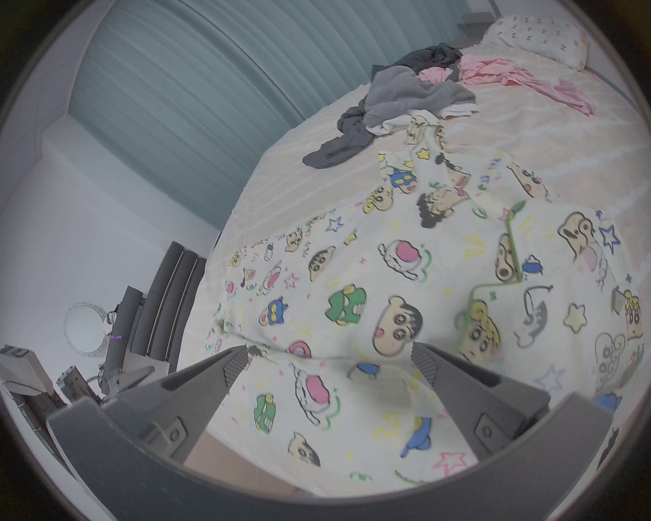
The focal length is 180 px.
hey which is further back, point (x=328, y=400) or point (x=190, y=238)
point (x=190, y=238)
Point (x=282, y=107) is how far from the camera? Roughly is fine.
1040 millimeters
Check whether the distance from the camera to point (x=171, y=320) exceeds 600 millimeters.
yes
Looking at this photo, is point (x=182, y=245) or point (x=329, y=350) farther from where the picture was taken?
point (x=182, y=245)
Taking depth into account, what's the distance between point (x=182, y=245) and point (x=328, y=400)? Roughly is fine.
2202 millimeters
Could you estimate how far point (x=398, y=340) is from the camera? Roughly is fine.
133 millimeters
how far point (x=171, y=320) from point (x=329, y=350)
Roughly is fine.
1879 millimeters
